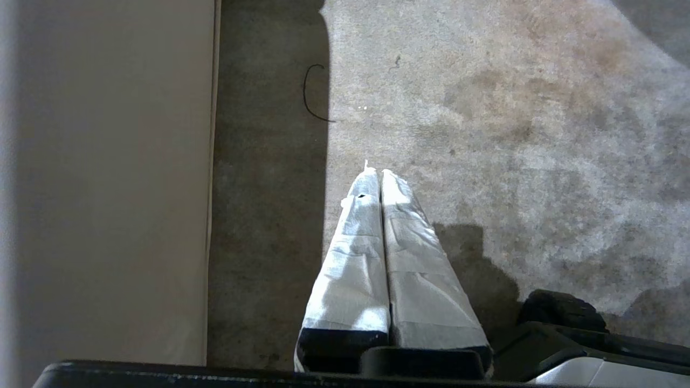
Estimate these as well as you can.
(1) How far does the camera sit from point column 518, row 50 in mm?
Solution: 550
(2) What's the distance to point column 656, row 189 from the camera position in mm?
Solution: 565
(3) Could you work out the distance between point column 500, row 209 and point column 637, row 118 in mm?
Solution: 266
(4) What is the depth value of point column 500, row 209 in mm?
Solution: 563
